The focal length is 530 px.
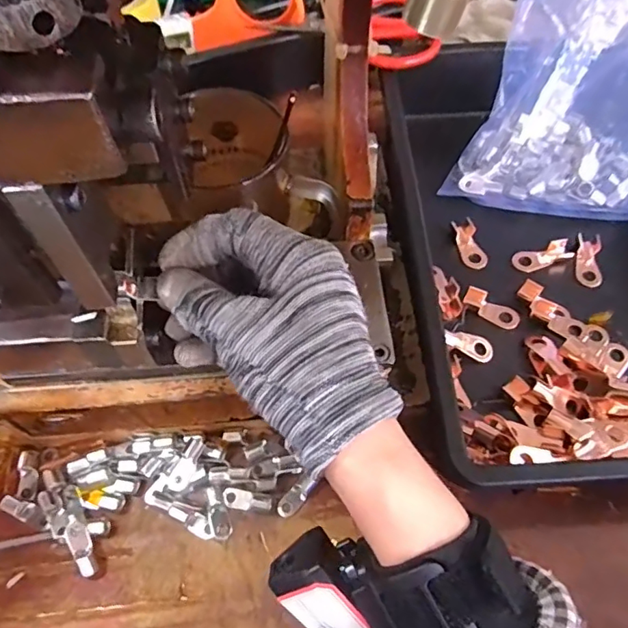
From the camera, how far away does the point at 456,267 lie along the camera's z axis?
41.7 centimetres

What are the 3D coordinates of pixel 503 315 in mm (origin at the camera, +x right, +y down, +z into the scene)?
(139, 2, 389)

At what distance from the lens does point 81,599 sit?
29.3 cm

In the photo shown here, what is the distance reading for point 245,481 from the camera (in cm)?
32.4

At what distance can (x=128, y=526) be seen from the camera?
31.6 centimetres

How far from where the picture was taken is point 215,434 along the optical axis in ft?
1.11

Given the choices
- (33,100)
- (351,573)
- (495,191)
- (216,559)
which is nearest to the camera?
(33,100)

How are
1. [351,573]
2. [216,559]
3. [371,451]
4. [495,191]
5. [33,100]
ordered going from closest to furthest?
1. [33,100]
2. [371,451]
3. [351,573]
4. [216,559]
5. [495,191]

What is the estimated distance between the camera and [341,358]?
0.652 feet

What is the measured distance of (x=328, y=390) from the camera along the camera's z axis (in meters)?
0.19

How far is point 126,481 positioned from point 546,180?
0.38 metres

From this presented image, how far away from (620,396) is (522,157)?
212 millimetres

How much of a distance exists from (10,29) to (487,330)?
32.8 centimetres

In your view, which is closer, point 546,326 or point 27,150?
point 27,150

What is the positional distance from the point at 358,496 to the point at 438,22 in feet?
0.68

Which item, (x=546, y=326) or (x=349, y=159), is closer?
(x=349, y=159)

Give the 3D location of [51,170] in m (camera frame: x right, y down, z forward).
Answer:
(-0.078, -0.042, 0.162)

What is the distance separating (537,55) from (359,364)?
0.38 m

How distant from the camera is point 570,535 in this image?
310mm

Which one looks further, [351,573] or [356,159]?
[356,159]

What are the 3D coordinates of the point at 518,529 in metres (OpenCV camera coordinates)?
(0.124, 0.132, 0.312)

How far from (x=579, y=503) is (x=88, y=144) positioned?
32.6 centimetres

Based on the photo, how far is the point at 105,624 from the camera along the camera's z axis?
0.29 m
